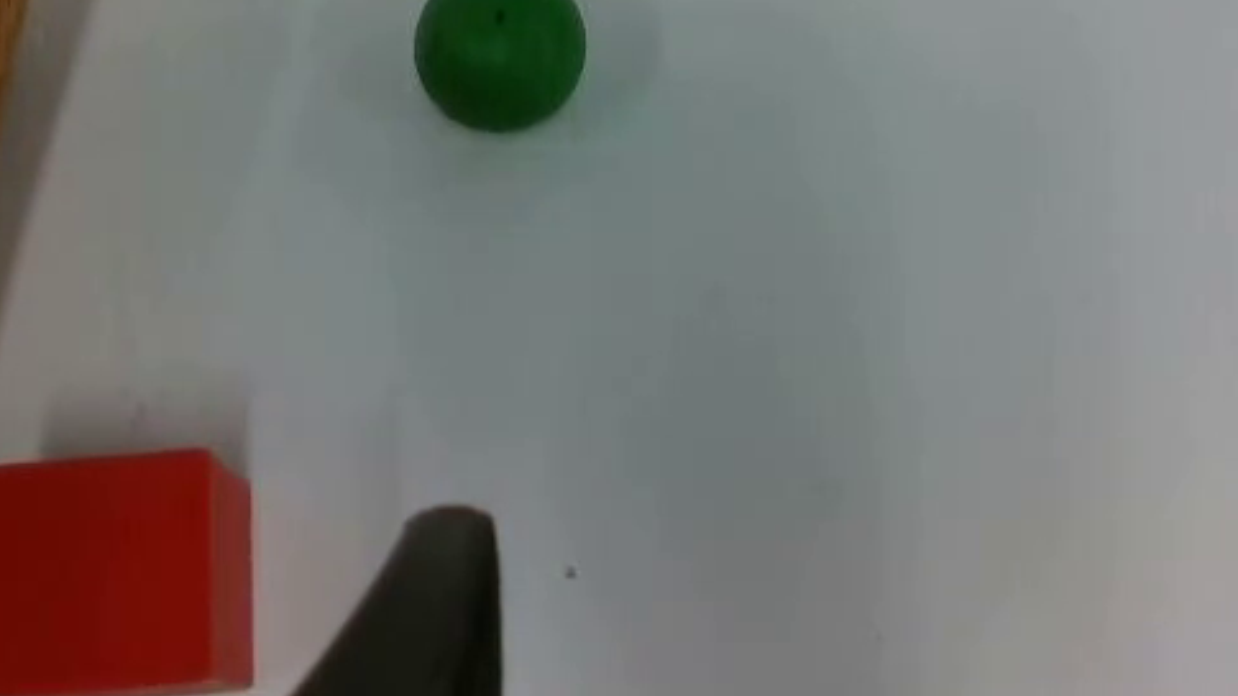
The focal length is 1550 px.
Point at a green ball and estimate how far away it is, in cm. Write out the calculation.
Location: (500, 44)
Opposite edges: (415, 46), (584, 46)
Apparent size = 584 - 415 = 169 px
Physical size: about 4.3 cm
Depth = focal length * physical size / apparent size = 1550 * 4.3 / 169 = 39.4 cm
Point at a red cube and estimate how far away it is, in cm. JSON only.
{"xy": [113, 574], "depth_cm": 32.5}
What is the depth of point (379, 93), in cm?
41.8
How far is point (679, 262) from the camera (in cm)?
40.1
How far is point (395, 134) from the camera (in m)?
0.414
